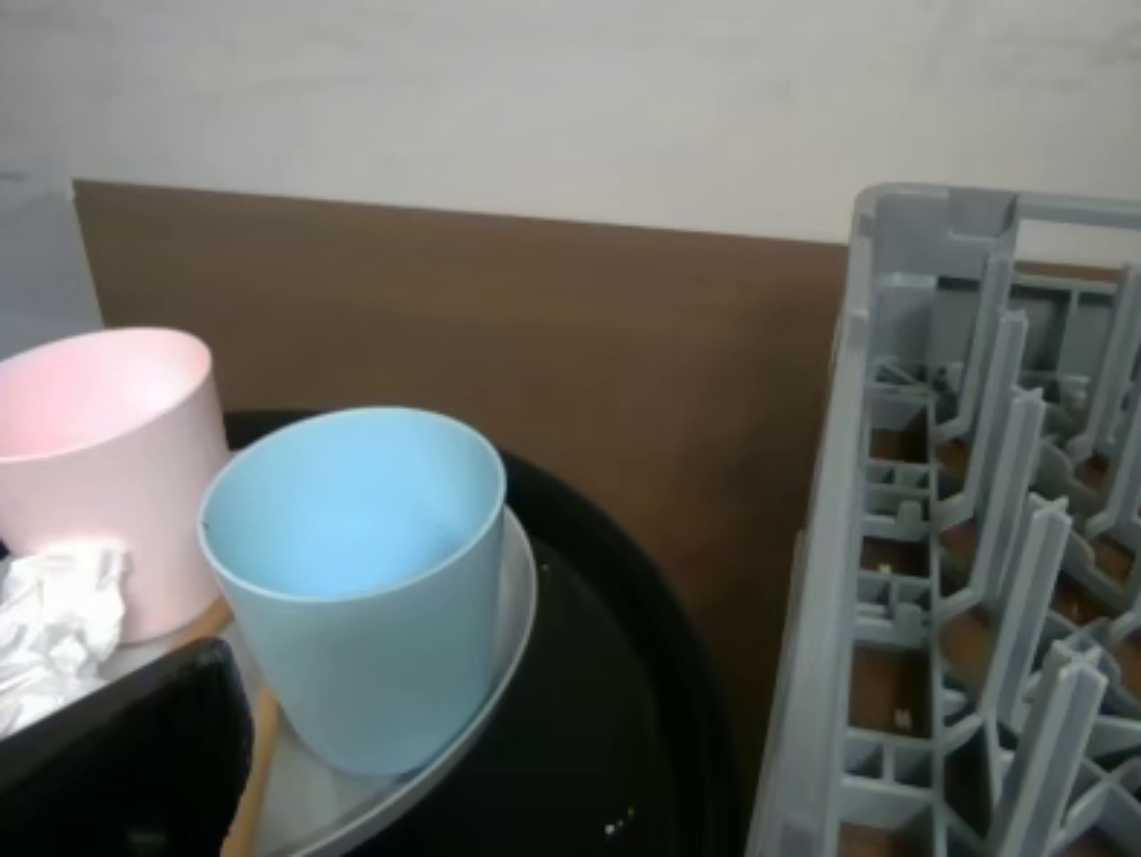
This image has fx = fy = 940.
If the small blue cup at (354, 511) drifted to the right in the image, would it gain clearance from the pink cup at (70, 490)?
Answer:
yes
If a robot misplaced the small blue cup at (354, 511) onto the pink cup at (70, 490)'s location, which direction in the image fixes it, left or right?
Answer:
right
